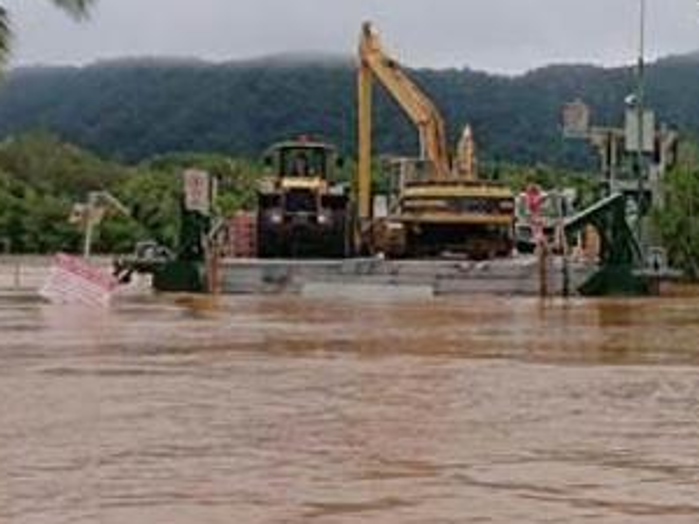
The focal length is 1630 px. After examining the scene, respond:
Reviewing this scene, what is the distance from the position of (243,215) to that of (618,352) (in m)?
18.7

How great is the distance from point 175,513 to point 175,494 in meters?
0.49

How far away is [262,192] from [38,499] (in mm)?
26165

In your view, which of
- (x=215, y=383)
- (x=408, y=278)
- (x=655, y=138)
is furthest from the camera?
(x=655, y=138)

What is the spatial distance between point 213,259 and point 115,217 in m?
49.4

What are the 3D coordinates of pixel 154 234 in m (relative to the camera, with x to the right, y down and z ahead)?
(-7.78, -1.11, 65.00)

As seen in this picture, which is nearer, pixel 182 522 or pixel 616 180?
pixel 182 522

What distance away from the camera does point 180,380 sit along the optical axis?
13.1m

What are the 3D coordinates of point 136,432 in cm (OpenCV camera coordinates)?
(-129, 103, 982)

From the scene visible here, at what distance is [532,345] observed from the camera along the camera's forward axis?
17246mm

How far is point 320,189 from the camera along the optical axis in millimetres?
32662

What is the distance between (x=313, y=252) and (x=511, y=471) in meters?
24.1

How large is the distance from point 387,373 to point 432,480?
5756mm

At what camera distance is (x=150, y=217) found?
7495 centimetres

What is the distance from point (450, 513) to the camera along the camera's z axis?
710 centimetres

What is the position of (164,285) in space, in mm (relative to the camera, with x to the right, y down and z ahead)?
(-3512, 443, 30806)

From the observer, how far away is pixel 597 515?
7077mm

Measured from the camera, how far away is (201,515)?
7017 millimetres

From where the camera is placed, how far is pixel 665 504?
7.39m

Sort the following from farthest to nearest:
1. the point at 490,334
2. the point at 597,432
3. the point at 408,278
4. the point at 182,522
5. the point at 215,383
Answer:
the point at 408,278 > the point at 490,334 > the point at 215,383 > the point at 597,432 > the point at 182,522

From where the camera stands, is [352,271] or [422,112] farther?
[422,112]

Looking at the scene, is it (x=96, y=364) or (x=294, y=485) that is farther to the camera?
(x=96, y=364)

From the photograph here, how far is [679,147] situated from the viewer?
47391mm
